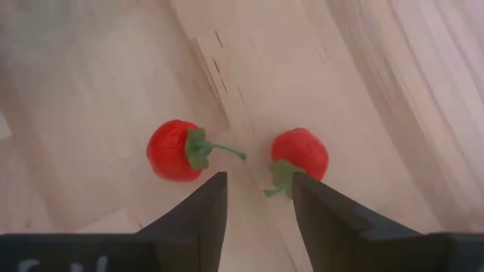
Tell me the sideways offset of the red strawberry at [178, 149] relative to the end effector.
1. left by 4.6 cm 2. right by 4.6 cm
1
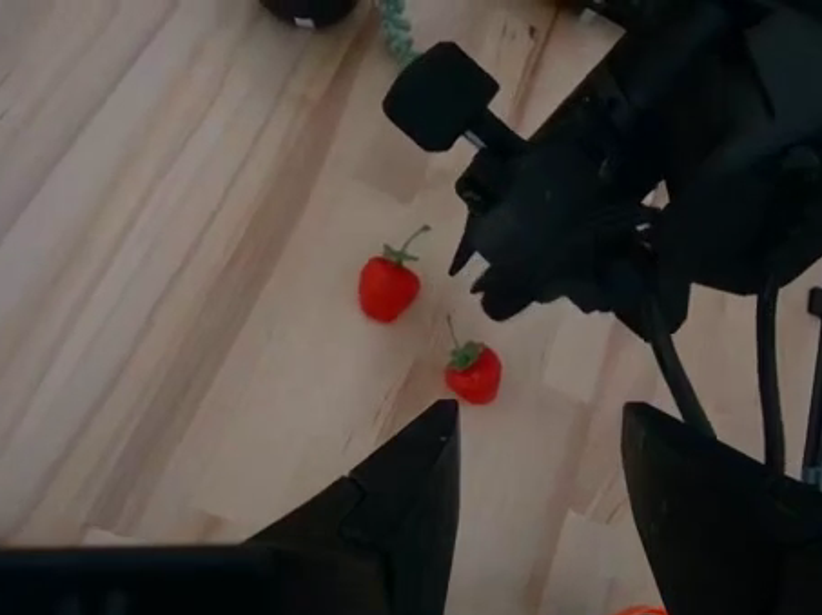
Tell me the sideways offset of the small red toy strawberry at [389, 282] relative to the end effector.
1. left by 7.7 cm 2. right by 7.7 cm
1
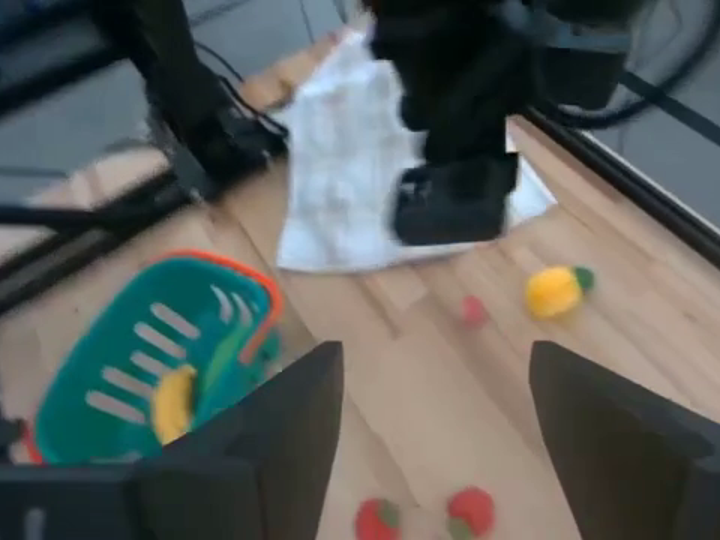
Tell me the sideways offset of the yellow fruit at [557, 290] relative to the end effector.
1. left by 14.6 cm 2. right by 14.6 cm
2
